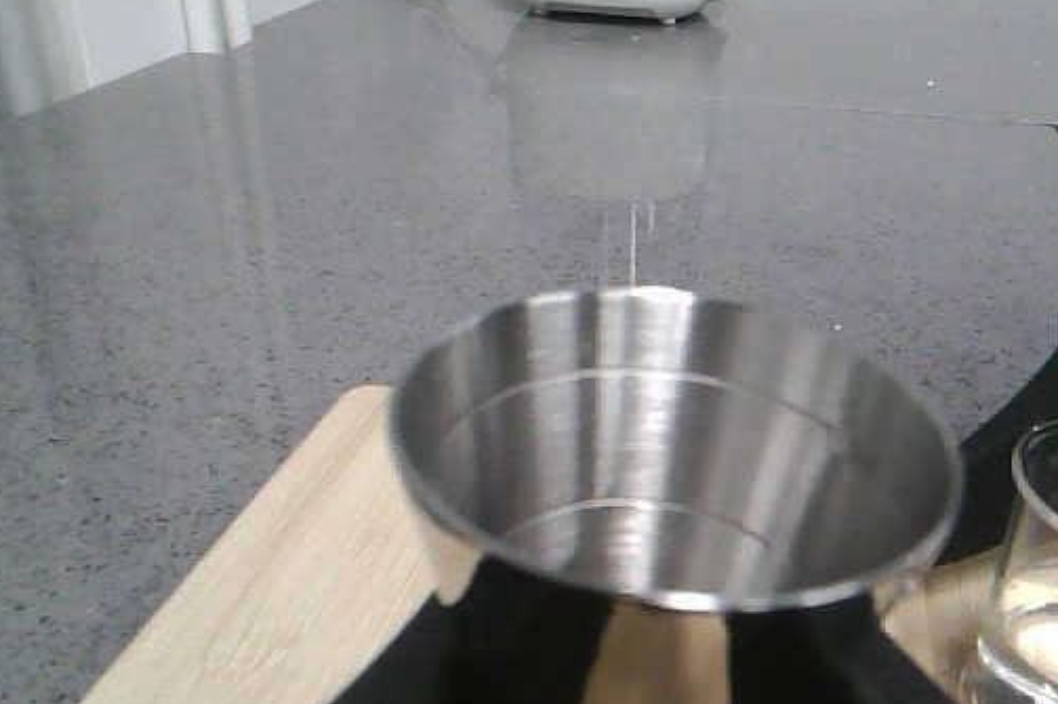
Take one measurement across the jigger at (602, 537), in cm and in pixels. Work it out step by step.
True size ≈ 4.0 cm
Edges: (402, 383), (777, 672)
Apparent size = √((777 − 402)² + (672 − 383)²) = 473 px
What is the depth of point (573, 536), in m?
0.11
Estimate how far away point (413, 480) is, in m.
0.08
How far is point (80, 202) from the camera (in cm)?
49.7
